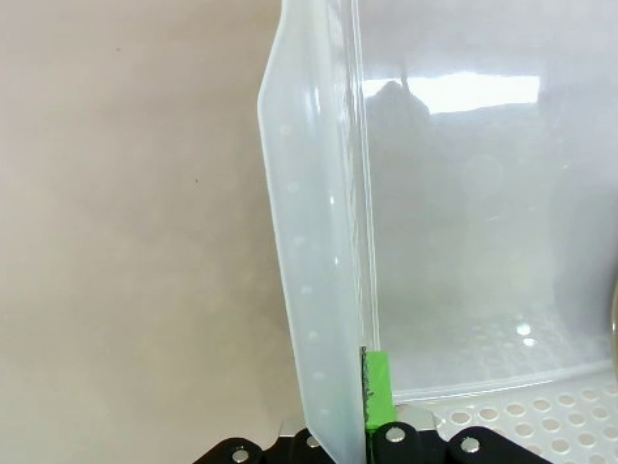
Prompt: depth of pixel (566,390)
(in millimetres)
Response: 194 mm

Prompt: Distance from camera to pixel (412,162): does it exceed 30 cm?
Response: no

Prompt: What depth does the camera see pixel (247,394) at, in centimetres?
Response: 21.0 cm

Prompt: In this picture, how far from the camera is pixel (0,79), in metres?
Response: 0.157 m

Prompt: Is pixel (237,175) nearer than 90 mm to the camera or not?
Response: no

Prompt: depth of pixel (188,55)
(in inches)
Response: 6.3 in

